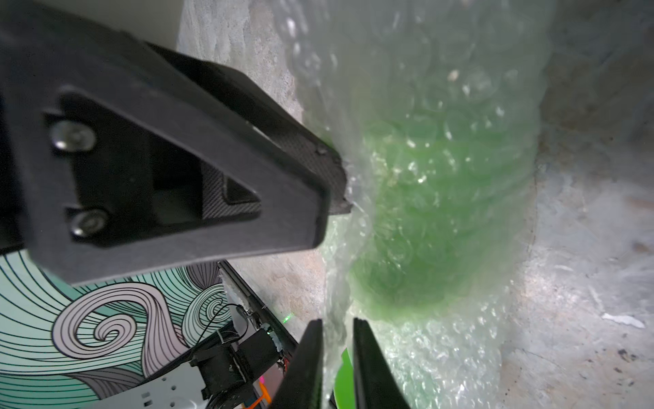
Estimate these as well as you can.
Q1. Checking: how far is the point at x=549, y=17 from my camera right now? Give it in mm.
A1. 89mm from the camera.

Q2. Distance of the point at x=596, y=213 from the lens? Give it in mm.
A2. About 97mm.

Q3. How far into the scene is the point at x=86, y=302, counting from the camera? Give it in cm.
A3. That's 50.1cm.

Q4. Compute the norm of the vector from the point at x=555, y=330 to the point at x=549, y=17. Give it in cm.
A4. They're about 13.6cm apart.

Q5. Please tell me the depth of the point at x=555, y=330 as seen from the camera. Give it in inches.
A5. The point at x=555, y=330 sits about 4.7in away.

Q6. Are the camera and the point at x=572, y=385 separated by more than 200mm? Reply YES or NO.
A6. NO.

